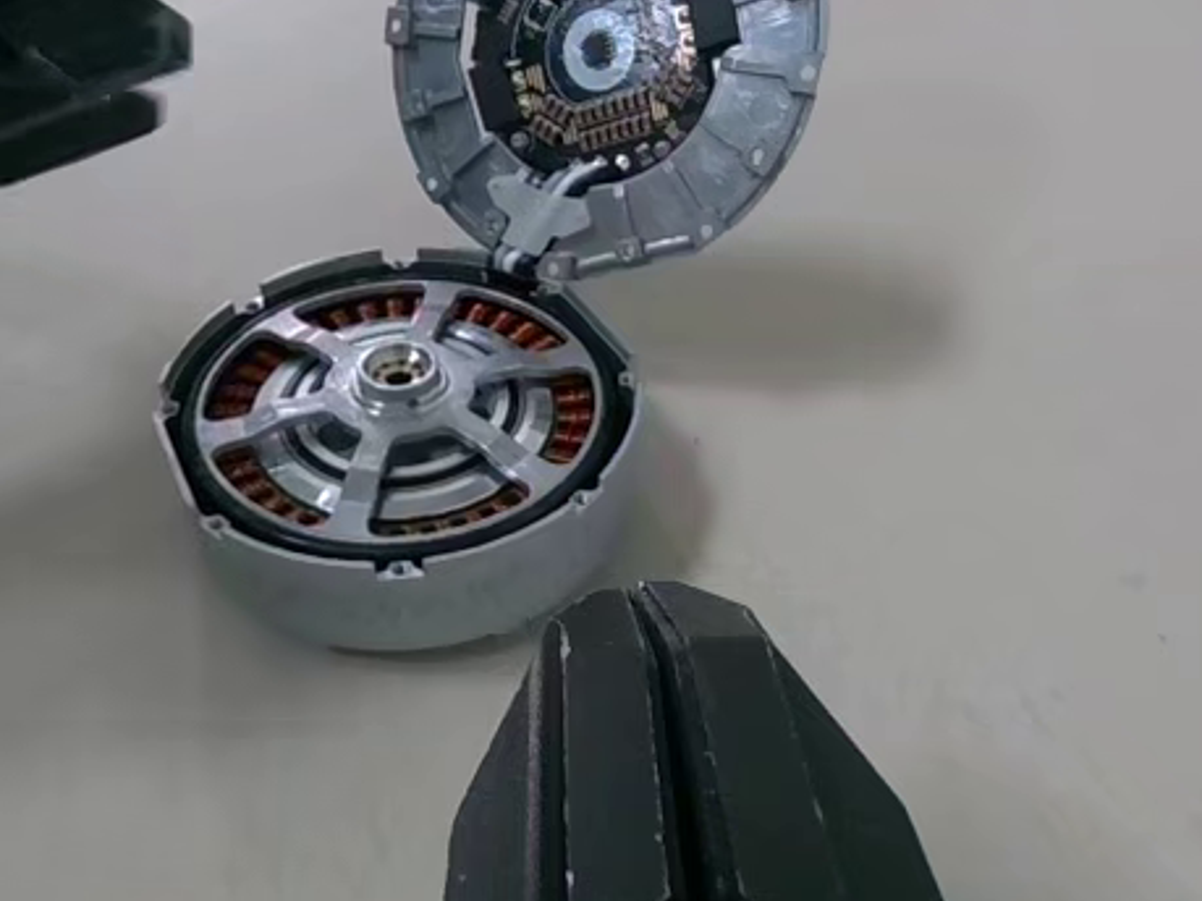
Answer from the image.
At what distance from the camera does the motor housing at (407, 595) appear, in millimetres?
180 mm
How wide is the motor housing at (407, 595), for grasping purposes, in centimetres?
8.7 cm
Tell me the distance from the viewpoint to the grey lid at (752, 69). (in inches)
8.1 in
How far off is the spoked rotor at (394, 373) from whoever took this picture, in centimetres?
20.2 cm
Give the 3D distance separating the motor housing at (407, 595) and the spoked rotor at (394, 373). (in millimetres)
47 mm
